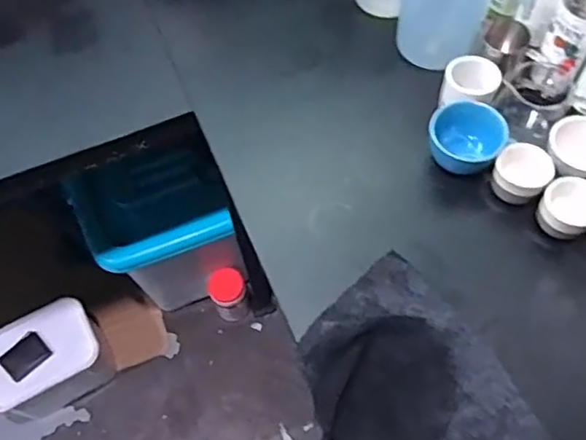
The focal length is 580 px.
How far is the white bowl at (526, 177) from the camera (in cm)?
73.2
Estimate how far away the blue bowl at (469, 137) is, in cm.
76.0
